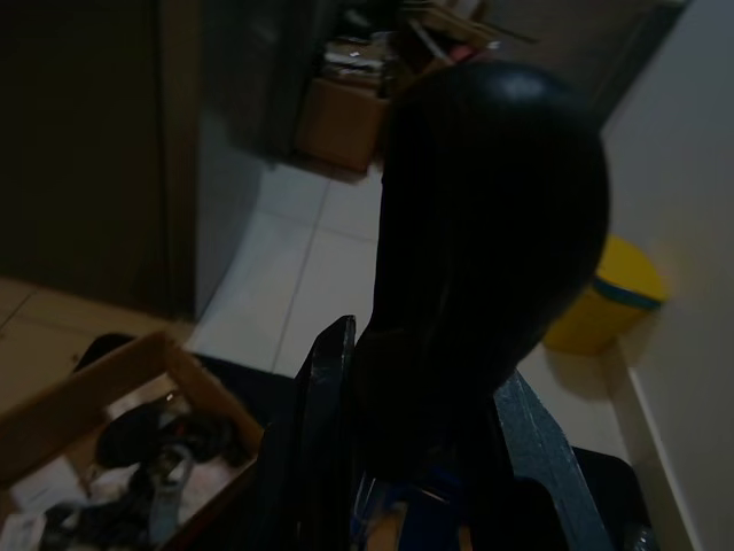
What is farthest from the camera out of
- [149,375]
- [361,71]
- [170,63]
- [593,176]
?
[361,71]

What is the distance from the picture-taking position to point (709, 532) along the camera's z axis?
85.3cm

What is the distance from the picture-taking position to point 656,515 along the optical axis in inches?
36.24

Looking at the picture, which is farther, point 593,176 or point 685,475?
point 685,475

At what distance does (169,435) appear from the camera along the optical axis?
0.659 meters

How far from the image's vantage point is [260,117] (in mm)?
959

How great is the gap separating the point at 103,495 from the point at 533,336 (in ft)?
2.383

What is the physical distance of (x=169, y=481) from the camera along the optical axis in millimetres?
621

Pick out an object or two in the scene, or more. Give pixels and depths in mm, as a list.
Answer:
- yellow bin (603, 297): 1039 mm
- black end knob (493, 207): 53 mm

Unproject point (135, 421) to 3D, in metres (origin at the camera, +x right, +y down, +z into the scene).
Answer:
(-0.348, 0.215, 0.666)

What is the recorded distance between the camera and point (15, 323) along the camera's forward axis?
795 millimetres

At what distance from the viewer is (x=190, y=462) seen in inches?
25.23

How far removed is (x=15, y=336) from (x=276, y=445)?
0.936 metres

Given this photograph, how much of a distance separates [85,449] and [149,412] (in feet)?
0.306

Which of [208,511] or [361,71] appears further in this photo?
[361,71]

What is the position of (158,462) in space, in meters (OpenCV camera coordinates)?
(-0.295, 0.258, 0.625)

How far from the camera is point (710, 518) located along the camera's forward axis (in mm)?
858
